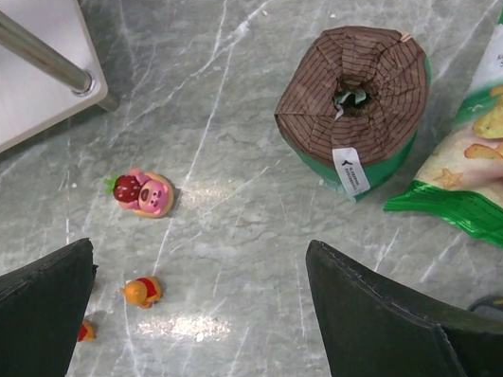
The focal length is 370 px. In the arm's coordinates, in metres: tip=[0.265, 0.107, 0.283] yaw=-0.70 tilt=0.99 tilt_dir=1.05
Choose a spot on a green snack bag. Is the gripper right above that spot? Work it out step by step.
Green snack bag: pixel (461, 186)
Where the gripper would land: (273, 242)
Offset right in the image ≈ 0.165 m
Offset up in the image ≈ 0.048 m
Image right, in the arm's axes = (cos(yaw), sin(yaw)) = (cos(-0.70), sin(-0.70)) = (0.765, -0.644)
Image up, in the arm's axes = (-sin(yaw), cos(yaw)) = (0.644, 0.765)
Move = offset right × image right + offset up × image up = 0.165 × (0.765, -0.644) + 0.048 × (0.644, 0.765) = (0.157, -0.070) m
New position = tip + move = (0.265, 0.107) + (0.157, -0.070) = (0.422, 0.037) m
Length of the move = √(0.157² + (-0.070)²) = 0.172 m
Lined up (within 0.02 m)? 0.172 ≥ 0.02, so no
